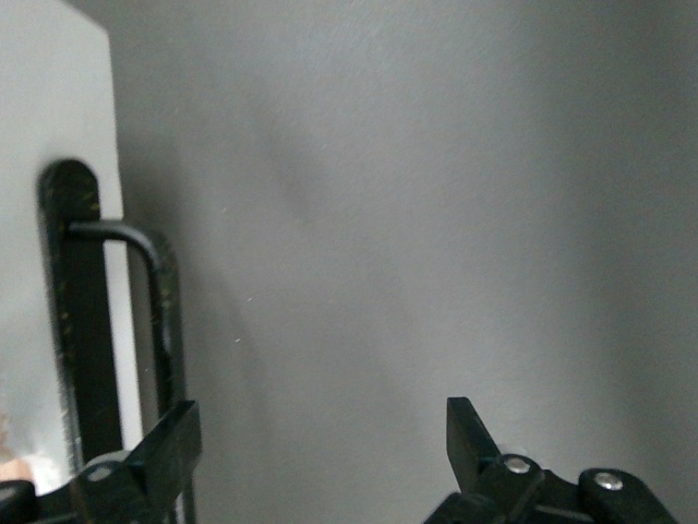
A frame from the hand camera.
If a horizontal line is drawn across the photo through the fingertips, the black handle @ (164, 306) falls above it.
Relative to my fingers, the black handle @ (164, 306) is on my left.
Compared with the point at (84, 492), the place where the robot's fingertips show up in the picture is higher.
